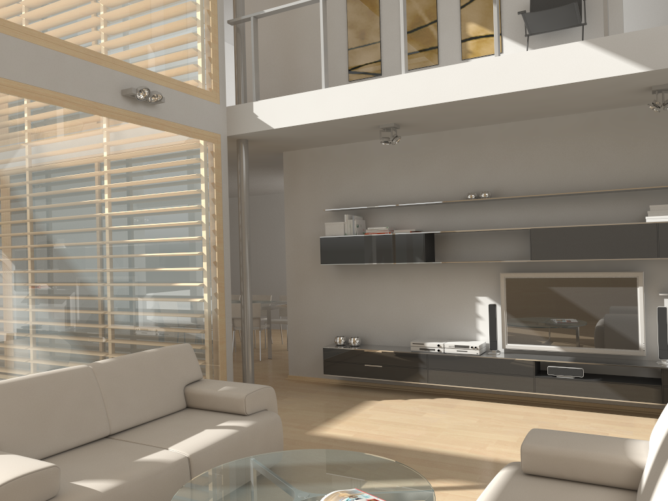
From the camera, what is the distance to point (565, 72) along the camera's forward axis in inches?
171

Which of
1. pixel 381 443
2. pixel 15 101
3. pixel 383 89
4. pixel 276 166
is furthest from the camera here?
pixel 276 166

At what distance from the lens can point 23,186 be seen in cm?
397

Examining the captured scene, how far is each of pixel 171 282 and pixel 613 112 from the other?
13.9 feet

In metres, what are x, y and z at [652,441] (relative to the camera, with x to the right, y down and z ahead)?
(1.32, 0.79, 2.39)

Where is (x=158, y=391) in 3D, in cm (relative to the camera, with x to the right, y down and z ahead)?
(-115, 92, 379)

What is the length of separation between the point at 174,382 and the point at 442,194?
334 centimetres

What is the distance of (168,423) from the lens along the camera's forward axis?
3652 millimetres

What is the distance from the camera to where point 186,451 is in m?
3.15

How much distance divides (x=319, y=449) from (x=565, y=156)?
3685mm

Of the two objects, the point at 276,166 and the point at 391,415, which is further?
the point at 276,166

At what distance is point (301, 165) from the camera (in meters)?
6.77

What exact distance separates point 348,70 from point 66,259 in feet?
12.2

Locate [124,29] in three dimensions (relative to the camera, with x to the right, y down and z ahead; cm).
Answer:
(-173, -183, 477)

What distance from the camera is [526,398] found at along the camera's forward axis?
18.2 feet

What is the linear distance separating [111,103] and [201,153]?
1.09m

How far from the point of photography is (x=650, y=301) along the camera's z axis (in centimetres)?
506

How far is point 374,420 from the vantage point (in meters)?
5.07

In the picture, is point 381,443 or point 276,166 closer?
point 381,443

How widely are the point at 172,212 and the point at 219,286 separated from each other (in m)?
0.93

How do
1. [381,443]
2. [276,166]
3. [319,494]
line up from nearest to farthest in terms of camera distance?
1. [319,494]
2. [381,443]
3. [276,166]

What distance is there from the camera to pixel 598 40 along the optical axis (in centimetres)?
424

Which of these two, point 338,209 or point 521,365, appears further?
point 338,209
